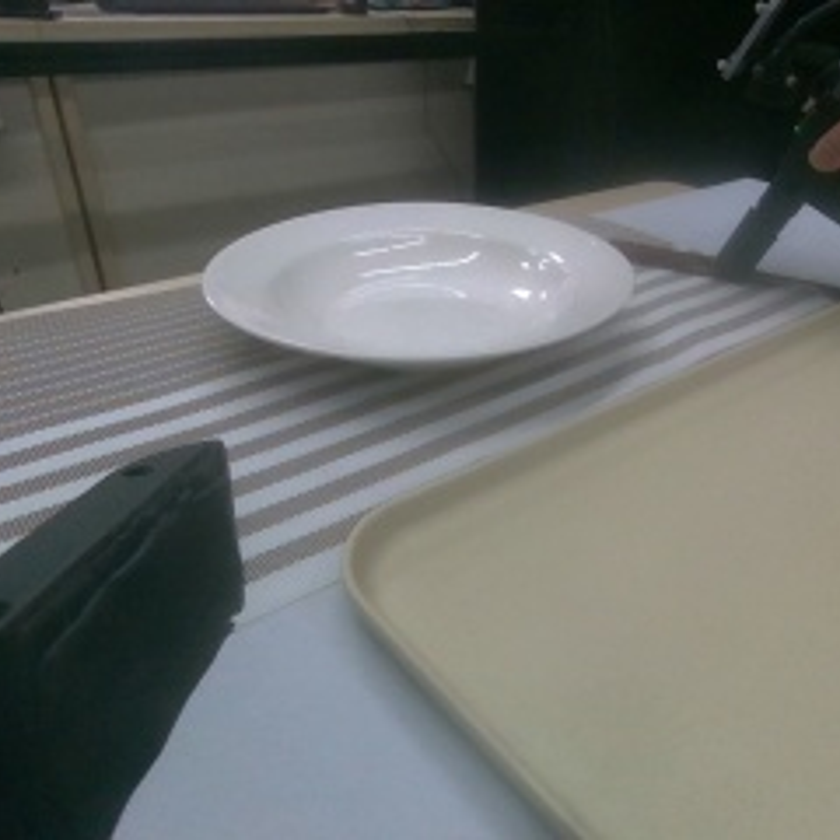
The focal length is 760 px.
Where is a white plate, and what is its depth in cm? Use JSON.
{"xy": [379, 285], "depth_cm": 42.9}
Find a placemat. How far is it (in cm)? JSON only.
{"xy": [40, 397], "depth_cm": 33.0}
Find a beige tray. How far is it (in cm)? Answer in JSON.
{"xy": [659, 596], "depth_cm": 23.5}
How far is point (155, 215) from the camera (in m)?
1.439
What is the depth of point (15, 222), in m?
1.281
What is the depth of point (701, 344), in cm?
39.9
